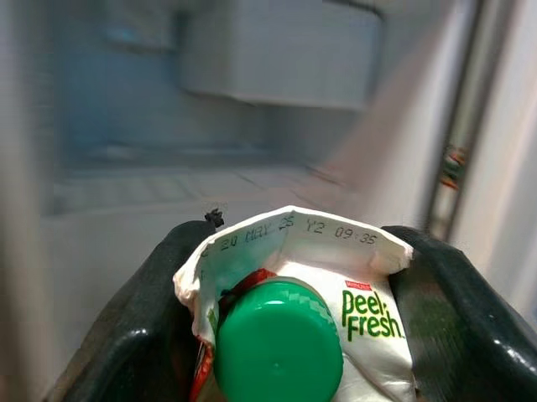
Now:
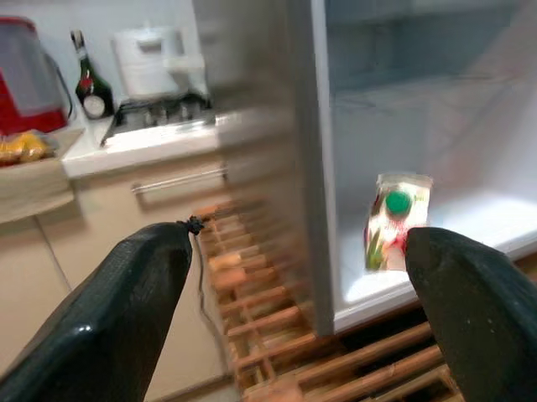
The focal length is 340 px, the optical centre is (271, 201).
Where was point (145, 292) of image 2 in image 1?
on the gripper
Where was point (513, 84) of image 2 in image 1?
[362, 187]
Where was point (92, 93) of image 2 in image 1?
out of view
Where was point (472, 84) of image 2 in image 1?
[331, 177]
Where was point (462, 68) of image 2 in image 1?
[323, 159]
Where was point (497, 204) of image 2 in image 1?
hidden
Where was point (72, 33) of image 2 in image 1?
out of view
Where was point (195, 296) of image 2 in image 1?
hidden
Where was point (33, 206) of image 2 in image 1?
out of view
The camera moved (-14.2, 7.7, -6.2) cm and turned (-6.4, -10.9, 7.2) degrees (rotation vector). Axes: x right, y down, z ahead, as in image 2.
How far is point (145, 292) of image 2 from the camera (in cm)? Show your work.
Same point in image 1: it moves with the camera, so can't triangulate
Estimated depth ≈ 6.9 cm
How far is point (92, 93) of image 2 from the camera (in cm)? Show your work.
Same point in image 1: out of view, so can't triangulate
Estimated depth ≈ 94.1 cm
